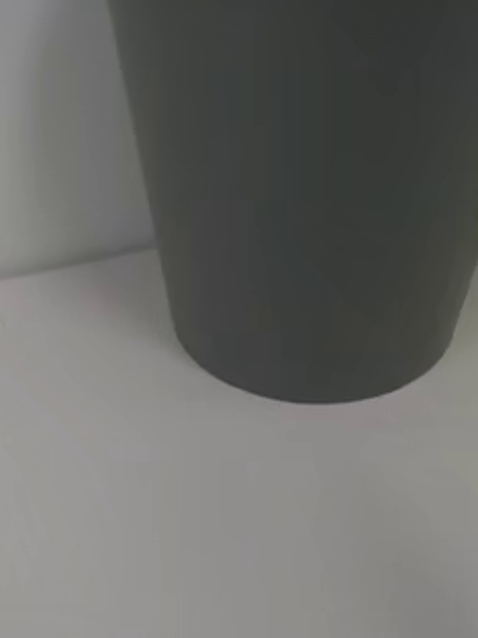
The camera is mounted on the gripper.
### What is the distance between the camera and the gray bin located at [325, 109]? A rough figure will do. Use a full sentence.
The gray bin located at [325, 109] has a depth from the camera of 29cm.

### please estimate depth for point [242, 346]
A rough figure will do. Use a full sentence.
Seen from the camera, point [242, 346] lies at a depth of 39cm.

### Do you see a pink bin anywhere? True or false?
False.

